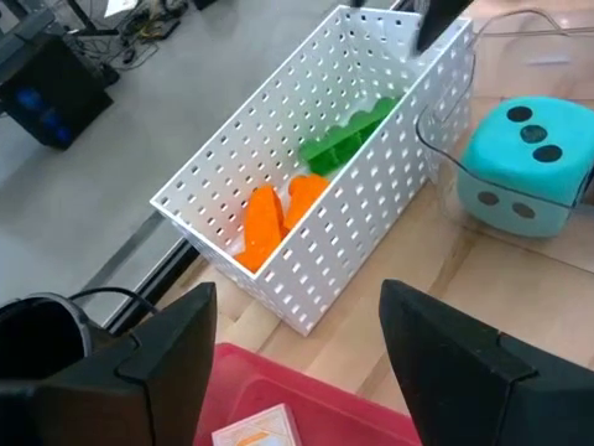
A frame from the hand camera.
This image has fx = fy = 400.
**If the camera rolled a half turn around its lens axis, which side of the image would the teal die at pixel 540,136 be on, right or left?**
left

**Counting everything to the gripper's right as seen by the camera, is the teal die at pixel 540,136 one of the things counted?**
yes

